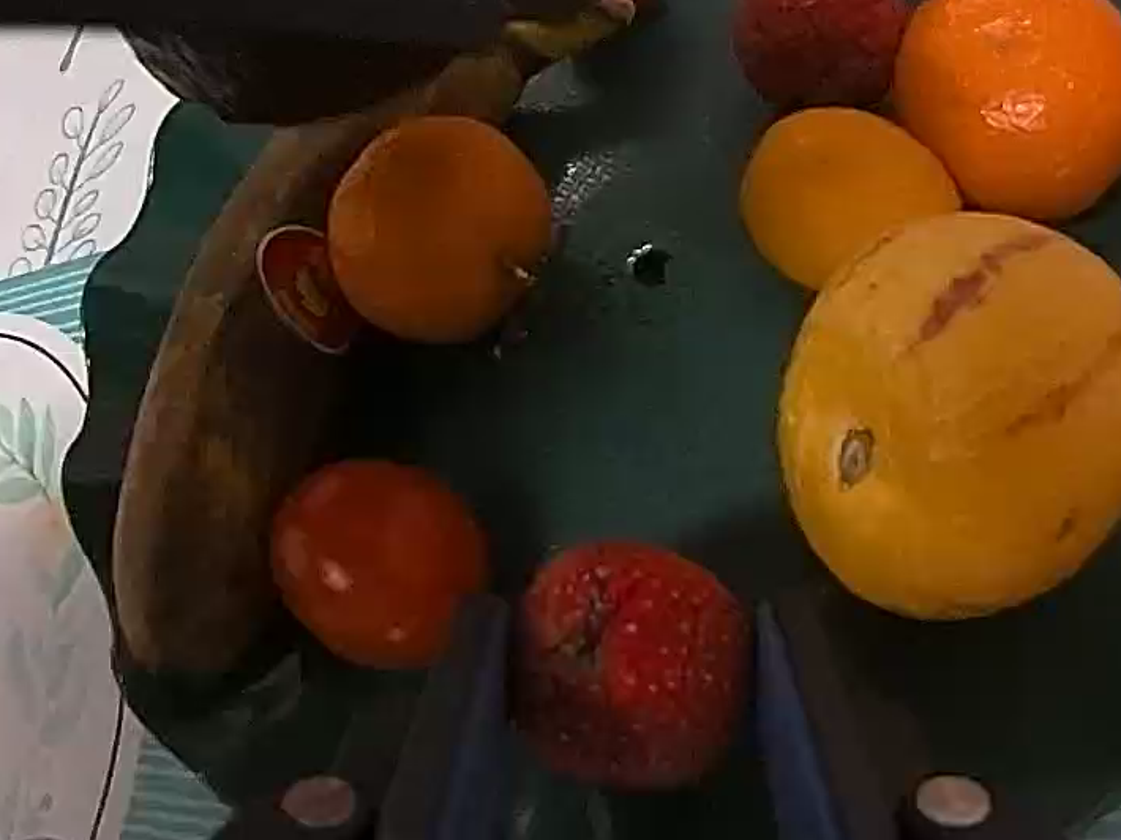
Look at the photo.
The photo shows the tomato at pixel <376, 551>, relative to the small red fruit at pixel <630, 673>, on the left.
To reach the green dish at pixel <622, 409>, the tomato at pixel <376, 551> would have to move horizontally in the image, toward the right.
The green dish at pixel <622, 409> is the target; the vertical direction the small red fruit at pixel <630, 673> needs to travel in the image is up.
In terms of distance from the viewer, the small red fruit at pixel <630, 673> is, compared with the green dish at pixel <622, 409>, closer.
